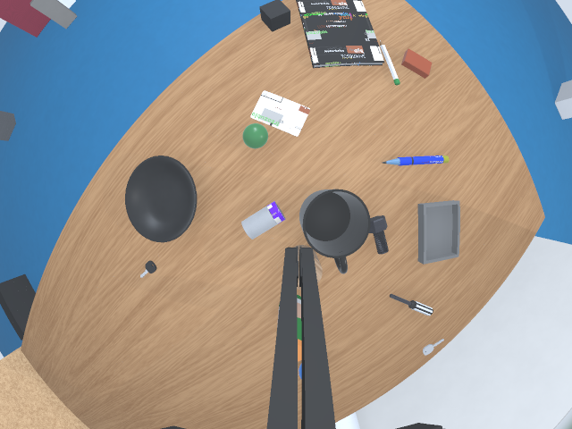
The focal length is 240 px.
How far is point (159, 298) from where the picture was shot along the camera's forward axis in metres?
0.409

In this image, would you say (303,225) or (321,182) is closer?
(303,225)

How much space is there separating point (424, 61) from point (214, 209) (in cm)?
47.3

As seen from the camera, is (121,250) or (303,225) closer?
(303,225)

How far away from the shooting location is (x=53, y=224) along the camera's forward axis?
1.035 metres

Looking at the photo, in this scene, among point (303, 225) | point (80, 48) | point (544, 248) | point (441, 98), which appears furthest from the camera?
point (80, 48)

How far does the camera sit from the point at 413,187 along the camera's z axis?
384mm

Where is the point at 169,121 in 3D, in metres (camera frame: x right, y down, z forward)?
(-0.208, -0.165, 0.377)

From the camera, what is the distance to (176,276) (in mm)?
403

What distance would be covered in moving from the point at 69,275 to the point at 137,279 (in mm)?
234

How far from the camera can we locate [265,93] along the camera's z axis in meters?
0.371

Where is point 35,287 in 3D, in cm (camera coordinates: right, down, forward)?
(-193.3, 56.2, 108.7)

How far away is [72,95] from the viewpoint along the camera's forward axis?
957 millimetres

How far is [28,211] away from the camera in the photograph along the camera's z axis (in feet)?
3.381

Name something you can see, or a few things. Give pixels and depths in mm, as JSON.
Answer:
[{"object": "ball", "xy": [255, 136], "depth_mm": 341}, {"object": "bowl", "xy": [161, 198], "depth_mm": 386}, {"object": "battery", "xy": [263, 220], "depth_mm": 359}, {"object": "tray", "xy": [439, 231], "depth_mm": 387}, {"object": "mug", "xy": [335, 223], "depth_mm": 387}, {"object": "marker", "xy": [418, 160], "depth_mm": 365}]

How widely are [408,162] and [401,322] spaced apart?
0.304 m

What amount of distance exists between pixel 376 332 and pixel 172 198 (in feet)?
1.476

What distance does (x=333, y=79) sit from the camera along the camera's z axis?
0.367 metres
